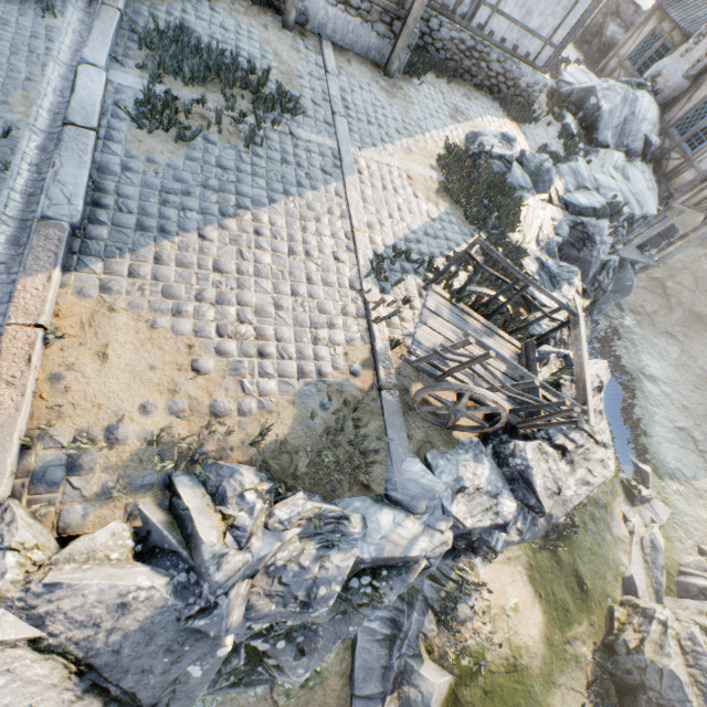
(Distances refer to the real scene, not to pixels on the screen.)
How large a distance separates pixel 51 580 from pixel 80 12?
8153 mm

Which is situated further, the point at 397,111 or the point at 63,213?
the point at 397,111

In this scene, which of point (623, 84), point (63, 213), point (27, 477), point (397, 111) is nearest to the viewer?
point (27, 477)

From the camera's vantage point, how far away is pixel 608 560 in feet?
53.0

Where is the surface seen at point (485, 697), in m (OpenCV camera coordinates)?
(3.83, 9.99, 10.26)

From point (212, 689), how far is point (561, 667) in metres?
13.8

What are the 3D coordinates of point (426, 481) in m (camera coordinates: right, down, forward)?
(0.94, 1.63, 4.50)

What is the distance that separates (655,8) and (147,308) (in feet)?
79.8

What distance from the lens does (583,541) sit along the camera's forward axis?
15.6 meters

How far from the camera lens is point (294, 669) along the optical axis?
504 centimetres

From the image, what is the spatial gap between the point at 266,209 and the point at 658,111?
682 inches

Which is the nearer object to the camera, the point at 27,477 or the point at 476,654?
the point at 27,477

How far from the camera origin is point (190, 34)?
6438 mm

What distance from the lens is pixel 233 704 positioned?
765 cm

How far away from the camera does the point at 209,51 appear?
6441 millimetres

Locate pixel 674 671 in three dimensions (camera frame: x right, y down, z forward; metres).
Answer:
(11.23, 11.12, 12.38)

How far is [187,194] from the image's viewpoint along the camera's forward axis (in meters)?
5.09

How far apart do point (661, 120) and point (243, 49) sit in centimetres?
1710

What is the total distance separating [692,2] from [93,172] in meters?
23.2

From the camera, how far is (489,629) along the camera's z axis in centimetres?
1125

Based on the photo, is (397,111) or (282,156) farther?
(397,111)

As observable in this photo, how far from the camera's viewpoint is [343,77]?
26.8ft

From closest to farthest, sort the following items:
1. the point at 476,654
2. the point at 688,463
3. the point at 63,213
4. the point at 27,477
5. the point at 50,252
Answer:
1. the point at 27,477
2. the point at 50,252
3. the point at 63,213
4. the point at 476,654
5. the point at 688,463
